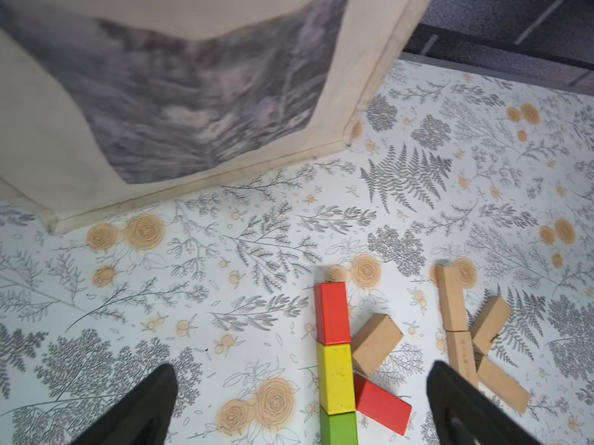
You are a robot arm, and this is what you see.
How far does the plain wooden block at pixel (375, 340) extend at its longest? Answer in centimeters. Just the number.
6.3
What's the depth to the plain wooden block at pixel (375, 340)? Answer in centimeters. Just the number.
27.9
